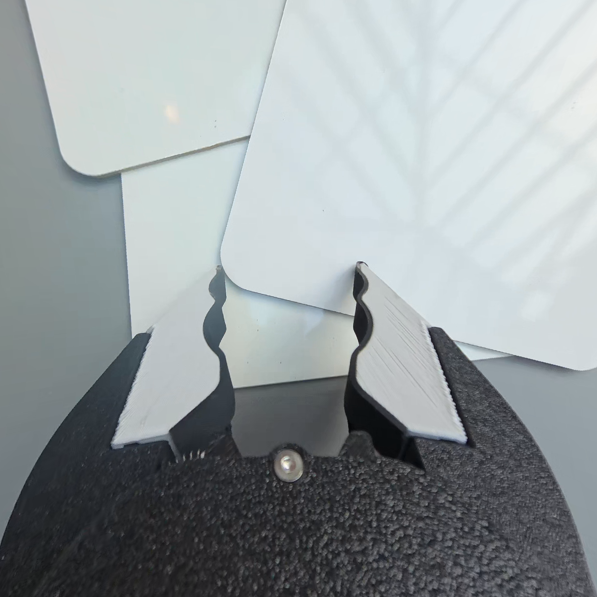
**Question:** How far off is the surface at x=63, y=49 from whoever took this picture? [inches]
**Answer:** Its depth is about 6 inches.

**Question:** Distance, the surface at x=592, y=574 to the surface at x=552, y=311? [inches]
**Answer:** 6 inches

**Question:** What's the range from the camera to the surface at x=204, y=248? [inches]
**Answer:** Its depth is about 6 inches.

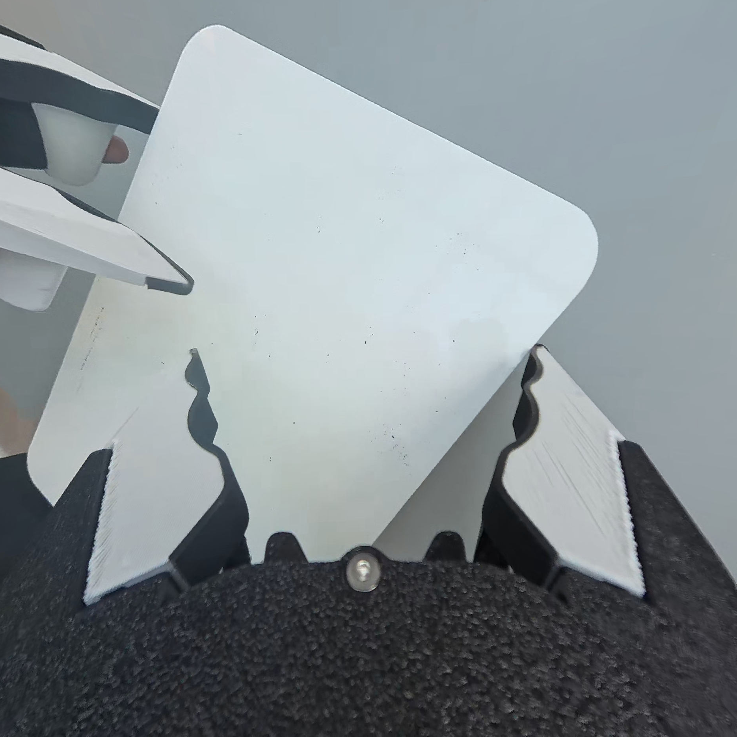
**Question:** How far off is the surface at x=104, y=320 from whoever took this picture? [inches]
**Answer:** Its depth is about 8 inches.

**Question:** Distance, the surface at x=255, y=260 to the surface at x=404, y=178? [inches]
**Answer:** 3 inches

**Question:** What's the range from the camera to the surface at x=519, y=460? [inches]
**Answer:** Its depth is about 3 inches.

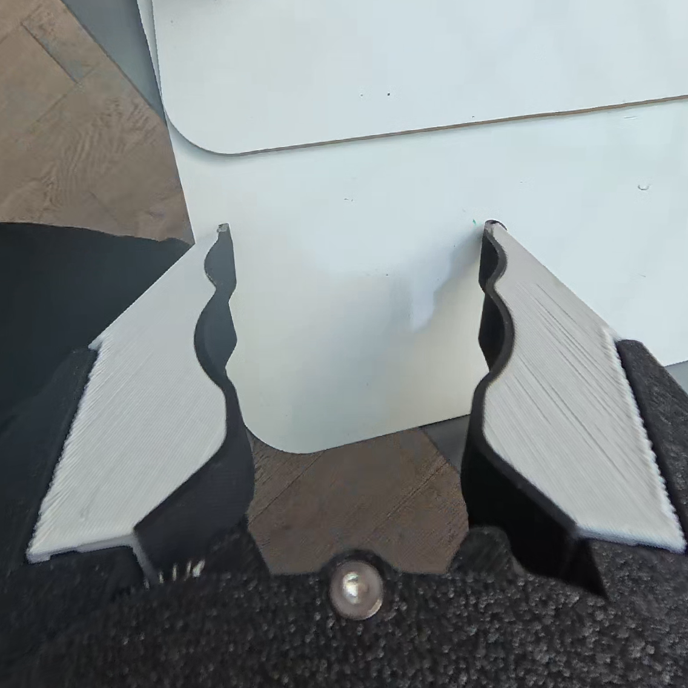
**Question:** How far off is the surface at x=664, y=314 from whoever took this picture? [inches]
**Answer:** Its depth is about 6 inches.

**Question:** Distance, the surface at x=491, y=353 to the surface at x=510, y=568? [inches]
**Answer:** 2 inches

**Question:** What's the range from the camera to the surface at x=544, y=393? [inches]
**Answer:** Its depth is about 3 inches.

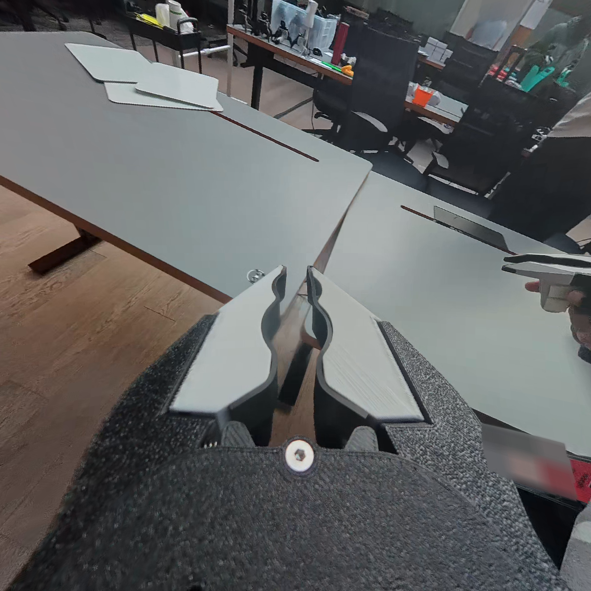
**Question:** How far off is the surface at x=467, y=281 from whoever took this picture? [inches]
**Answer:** Its depth is about 25 inches.

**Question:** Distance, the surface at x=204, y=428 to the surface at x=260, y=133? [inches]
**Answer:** 37 inches

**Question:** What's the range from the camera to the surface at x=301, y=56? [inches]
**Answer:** Its depth is about 66 inches.

